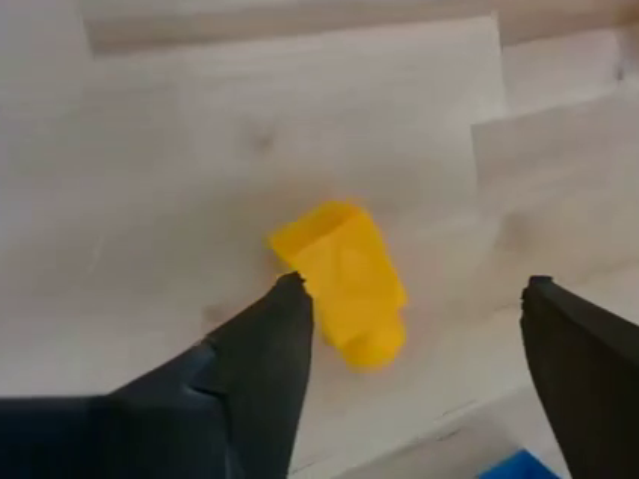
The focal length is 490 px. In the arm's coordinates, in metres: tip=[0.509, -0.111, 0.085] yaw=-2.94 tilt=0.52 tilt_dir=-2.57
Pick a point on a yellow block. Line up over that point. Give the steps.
Yellow block: at (328, 245)
Going straight down, the gripper lands at: (328, 247)
Gap right in the image ≈ 0.000 m
Gap up in the image ≈ 0.001 m
Image right, in the arm's axes = (cos(yaw), sin(yaw)) = (cos(-2.94), sin(-2.94)) = (-0.980, -0.200)
Image up, in the arm's axes = (-sin(yaw), cos(yaw)) = (0.200, -0.980)
Move = gap right × image right + gap up × image up = 0.000 × (-0.980, -0.200) + 0.001 × (0.200, -0.980) = (0.000, -0.001) m
Goal = tip + move = (0.509, -0.111) + (0.000, -0.001) = (0.509, -0.112) m
Length of the move = √(0.000² + (-0.001)²) = 0.001 m
Lined up before moving (within 0.02 m)? 0.001 < 0.02, so yes
